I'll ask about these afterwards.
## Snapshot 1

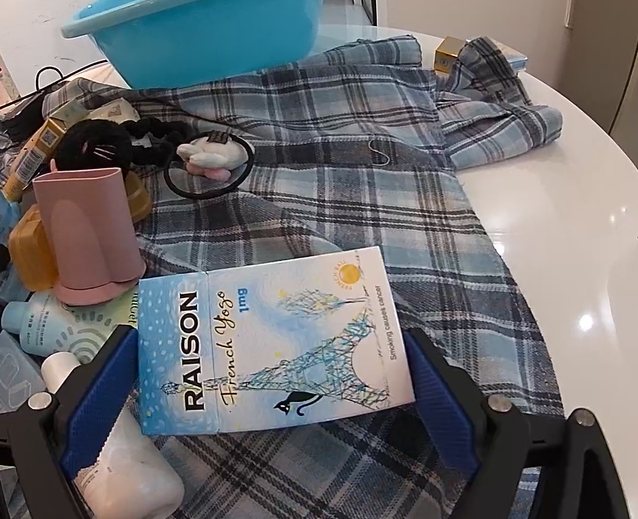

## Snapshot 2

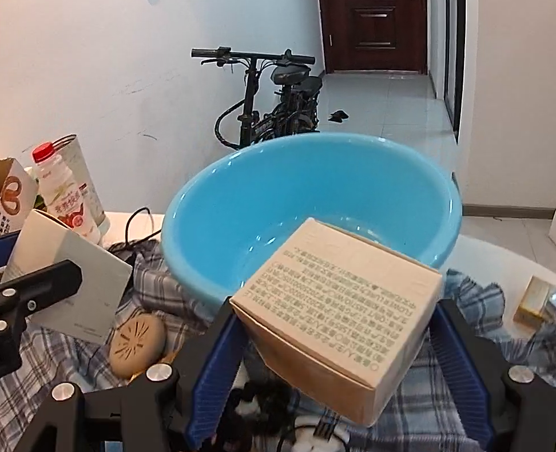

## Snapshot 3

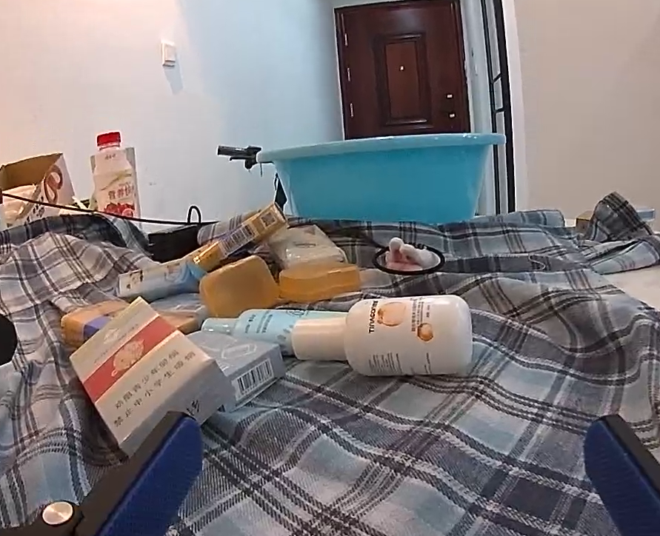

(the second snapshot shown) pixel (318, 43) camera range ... 3.47 meters
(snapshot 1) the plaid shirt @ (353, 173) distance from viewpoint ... 0.21 meters
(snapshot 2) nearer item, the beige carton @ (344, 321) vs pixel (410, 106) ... the beige carton @ (344, 321)
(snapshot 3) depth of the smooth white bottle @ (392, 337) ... 0.21 meters
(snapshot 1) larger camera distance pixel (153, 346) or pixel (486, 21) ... pixel (486, 21)
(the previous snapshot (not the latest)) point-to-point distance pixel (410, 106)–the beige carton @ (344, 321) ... 3.06 meters
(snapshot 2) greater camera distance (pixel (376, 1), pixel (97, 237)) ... pixel (376, 1)
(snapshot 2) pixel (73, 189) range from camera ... 0.49 meters
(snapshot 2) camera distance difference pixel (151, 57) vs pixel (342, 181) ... 0.77 meters
